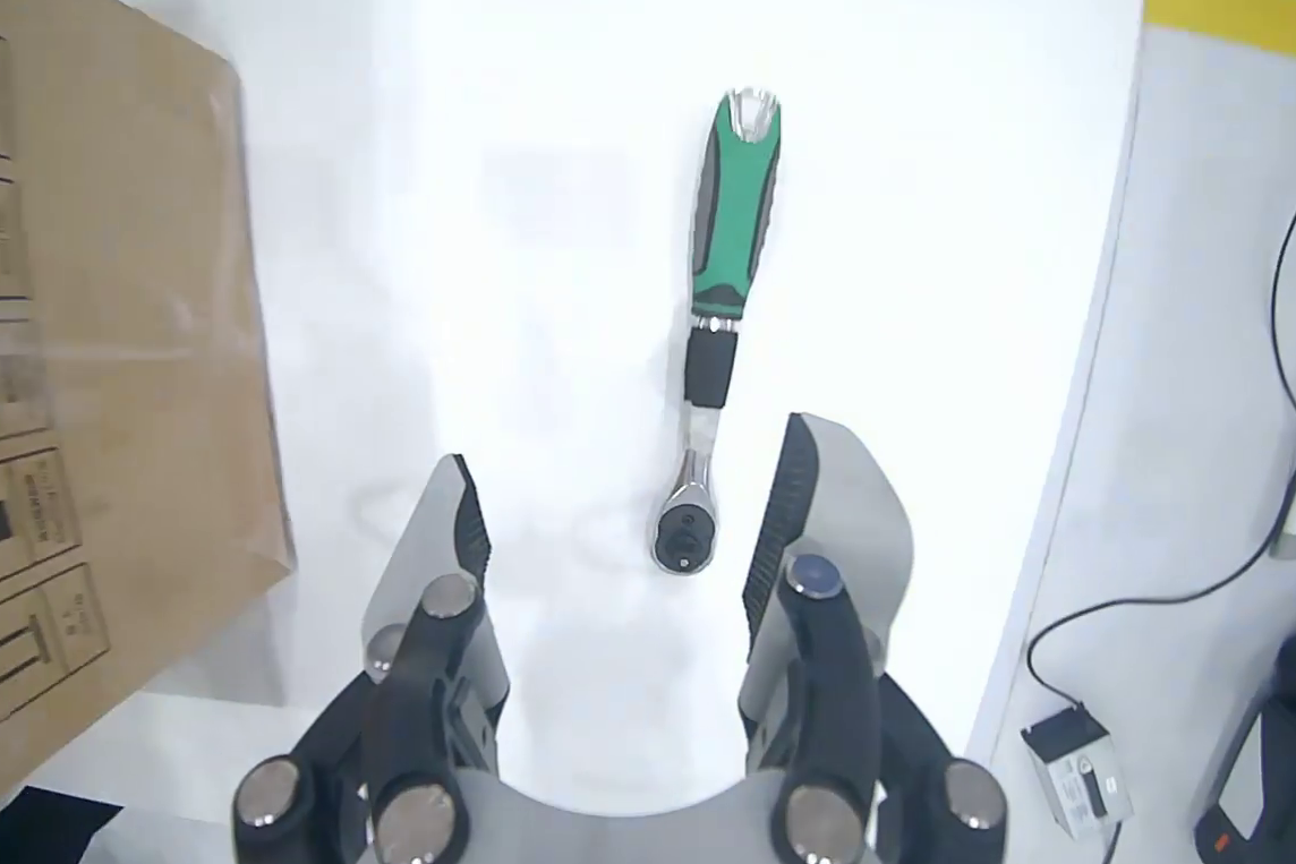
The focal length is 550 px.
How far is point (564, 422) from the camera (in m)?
0.262
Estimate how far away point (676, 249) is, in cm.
24.2
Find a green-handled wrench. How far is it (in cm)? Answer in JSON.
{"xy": [740, 162], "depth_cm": 20.4}
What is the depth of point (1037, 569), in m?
0.903
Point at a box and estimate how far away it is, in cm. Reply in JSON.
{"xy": [111, 515], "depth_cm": 17.5}
